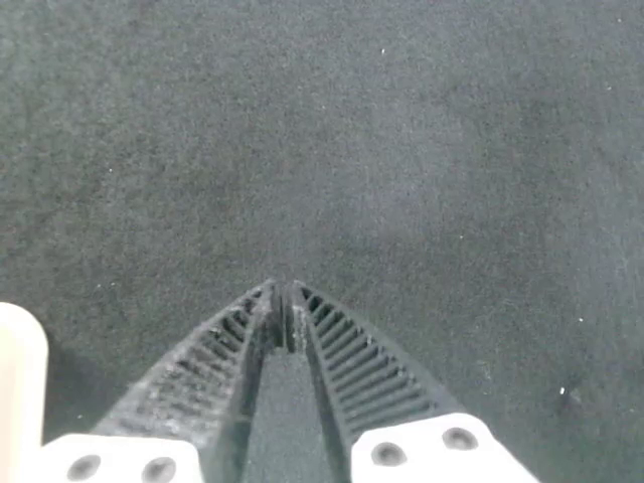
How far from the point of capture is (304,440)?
0.172 metres

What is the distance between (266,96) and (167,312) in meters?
0.097

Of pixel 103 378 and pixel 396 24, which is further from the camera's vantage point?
pixel 396 24

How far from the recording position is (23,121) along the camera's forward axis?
0.177 m

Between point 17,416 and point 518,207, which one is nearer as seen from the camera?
point 17,416

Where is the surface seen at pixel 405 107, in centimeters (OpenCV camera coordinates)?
(3.3, -6.0, 20.2)

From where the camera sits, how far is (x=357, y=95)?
200 mm

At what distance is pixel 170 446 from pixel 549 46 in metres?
0.234

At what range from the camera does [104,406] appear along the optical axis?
16.2 centimetres

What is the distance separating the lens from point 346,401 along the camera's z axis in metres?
0.094

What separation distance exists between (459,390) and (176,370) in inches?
5.03

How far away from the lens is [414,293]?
18.9 centimetres

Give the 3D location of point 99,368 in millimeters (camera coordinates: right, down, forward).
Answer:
(-84, 46, 164)

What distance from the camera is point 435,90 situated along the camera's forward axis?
0.677ft

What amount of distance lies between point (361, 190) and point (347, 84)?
0.160 ft

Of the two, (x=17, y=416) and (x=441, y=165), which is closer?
(x=17, y=416)

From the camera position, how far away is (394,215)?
0.193 m

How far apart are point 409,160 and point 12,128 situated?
0.159 meters

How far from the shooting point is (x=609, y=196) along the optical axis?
0.211 m

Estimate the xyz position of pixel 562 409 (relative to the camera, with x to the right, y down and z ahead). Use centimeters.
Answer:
(9.9, 7.1, 19.4)
